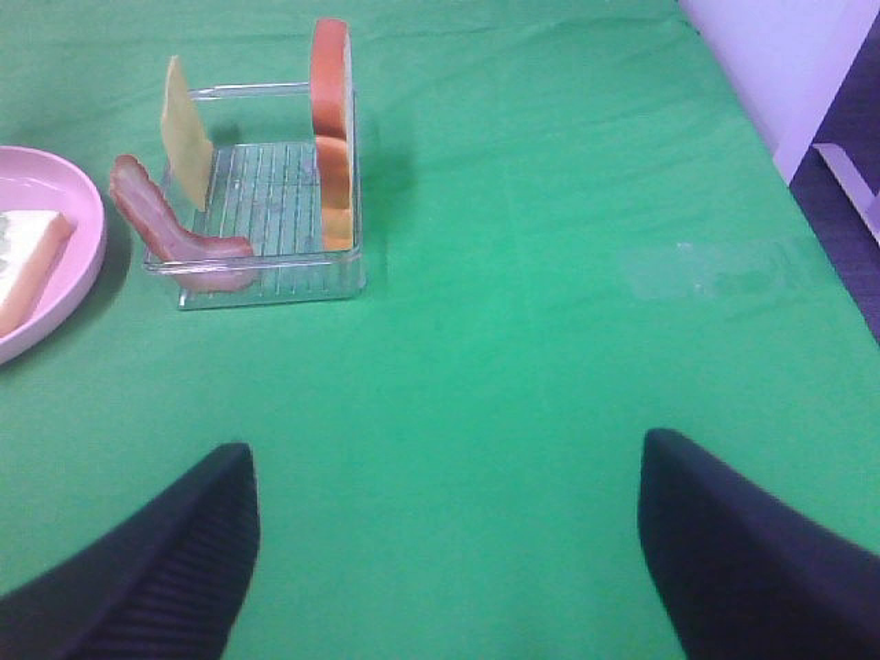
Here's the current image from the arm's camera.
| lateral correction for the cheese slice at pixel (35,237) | left |
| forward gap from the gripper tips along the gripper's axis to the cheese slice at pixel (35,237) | 35.4 cm |
